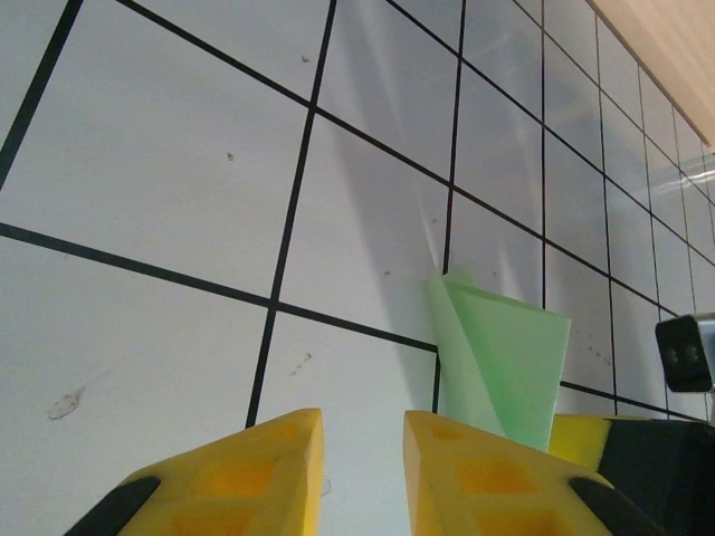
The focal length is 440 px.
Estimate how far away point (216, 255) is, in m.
0.174
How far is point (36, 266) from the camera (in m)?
0.138
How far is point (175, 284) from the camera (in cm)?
16.3
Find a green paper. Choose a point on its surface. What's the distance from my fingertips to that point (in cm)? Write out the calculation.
Where the fingertips would meet: at (362, 431), depth ≈ 9.4 cm
Green paper: at (503, 345), depth ≈ 22.8 cm
Ahead = object depth − fingertip depth = 22.8 − 9.4 = 13.4 cm
Right of the fingertips ≈ 7.5 cm
Down from the fingertips ≈ 0.5 cm
Straight-line distance = √(ahead² + right² + down²) = √(13.4² + 7.5² + 0.5²) = 15.4 cm
